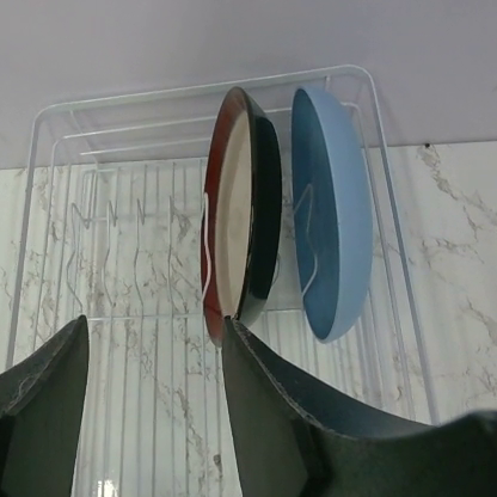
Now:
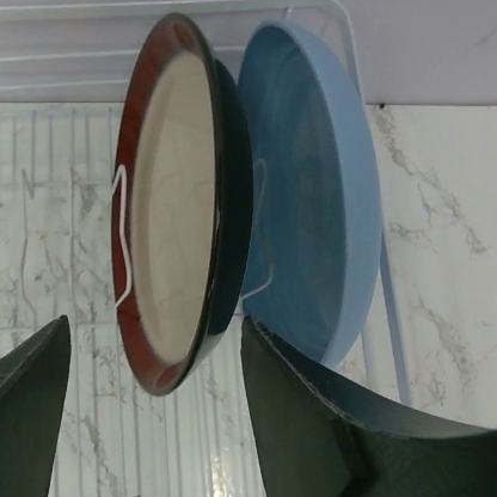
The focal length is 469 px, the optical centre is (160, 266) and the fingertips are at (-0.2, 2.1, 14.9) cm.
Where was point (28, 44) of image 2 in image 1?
[142, 118]
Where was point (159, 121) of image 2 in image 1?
[233, 165]
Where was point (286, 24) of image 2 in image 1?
[306, 86]
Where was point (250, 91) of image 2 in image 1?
[299, 139]
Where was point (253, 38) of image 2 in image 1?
[294, 100]
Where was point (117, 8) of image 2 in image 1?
[201, 89]
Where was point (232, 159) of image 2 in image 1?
[263, 188]
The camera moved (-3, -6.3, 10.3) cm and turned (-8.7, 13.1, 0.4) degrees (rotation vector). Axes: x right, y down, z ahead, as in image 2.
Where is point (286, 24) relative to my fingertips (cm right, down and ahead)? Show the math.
In image 1: (306, 86)
Lens distortion: small
Without the rotation = (306, 86) rotated by (8.7, -13.1, -0.4) degrees = (199, 8)
Disparity in x = 199 − 286 = -87 px
Pixels from centre = 199 − 160 = 39 px
Depth = (focal length × move right − pixels from centre × move ahead) / disparity = (469 × (-3) − 39 × 10.3) / (-87) = (-1407 − 401.7) / (-87) = -1808.7 / (-87) = 20.8 cm
Right of the camera ≈ 5.6 cm
Down from the camera ≈ -10.9 cm
Offset = (right, down, depth) − fingertips = (5.6, -10.9, 20.8) − (-0.2, 2.1, 14.9) = (5.8, -13.0, 5.9) cm
Between the fingers? no
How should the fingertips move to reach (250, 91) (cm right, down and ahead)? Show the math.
In image 1: (299, 139)
Lens distortion: small
Without the rotation = (299, 139) rotated by (8.7, -13.1, -0.4) degrees = (191, 65)
Disparity in x = 191 − 250 = -59 px
Pixels from centre = 191 − 160 = 31 px
Depth = (focal length × move right − pixels from centre × move ahead) / disparity = (469 × (-3) − 31 × 10.3) / (-59) = (-1407 − 319.3) / (-59) = -1726.3 / (-59) = 29.3 cm
Right of the camera = (x − centre x) × depth / focal length = (250 − 160) × 29.3 / 469 = 5.6 cm
Down from the camera = (y − centre y) × depth / focal length = (91 − 266) × 29.3 / 469 = -10.9 cm
Offset = (right, down, depth) − fingertips = (5.6, -10.9, 29.3) − (-0.2, 2.1, 14.9) = (5.8, -13.0, 14.4) cm
Between the fingers? no
